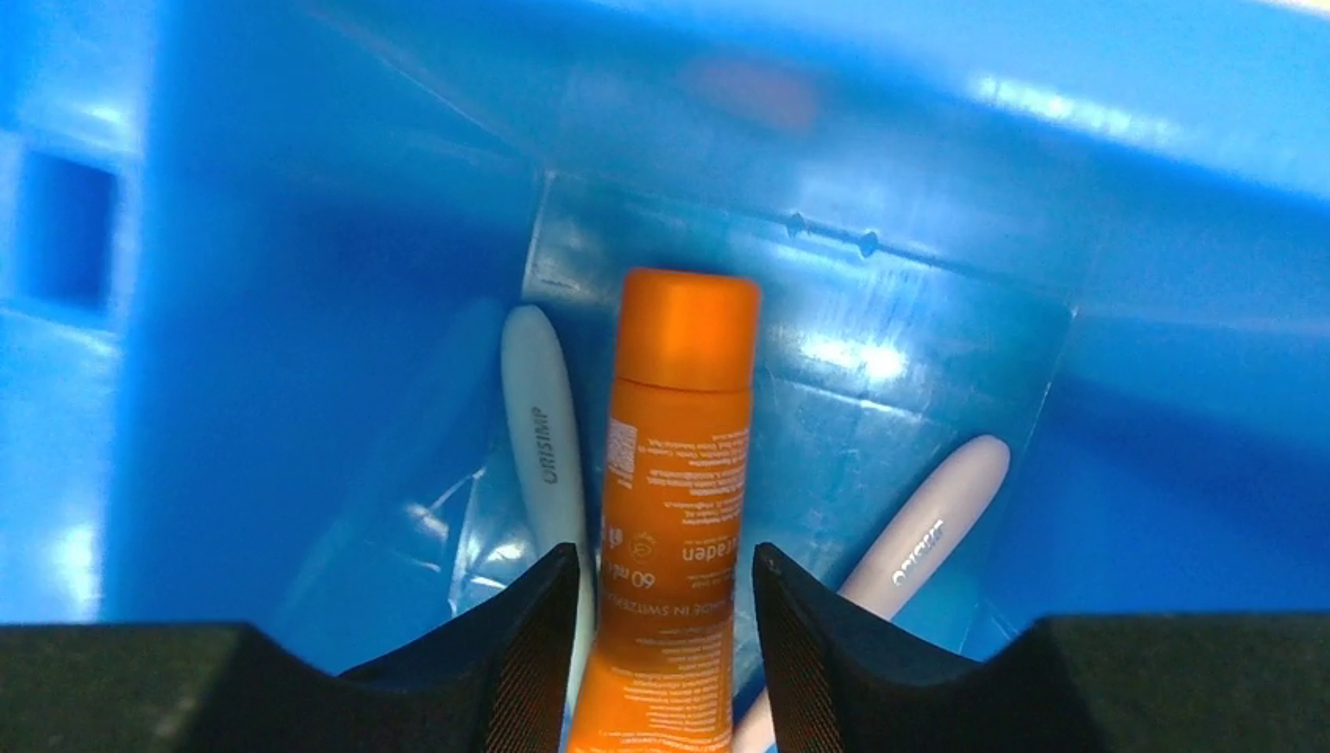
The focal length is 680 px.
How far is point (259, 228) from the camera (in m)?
0.06
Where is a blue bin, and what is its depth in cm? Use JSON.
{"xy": [256, 258], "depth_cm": 6.4}
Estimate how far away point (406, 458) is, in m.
0.12
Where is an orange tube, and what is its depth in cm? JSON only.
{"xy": [653, 702], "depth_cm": 14.8}
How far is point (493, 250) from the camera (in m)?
0.13
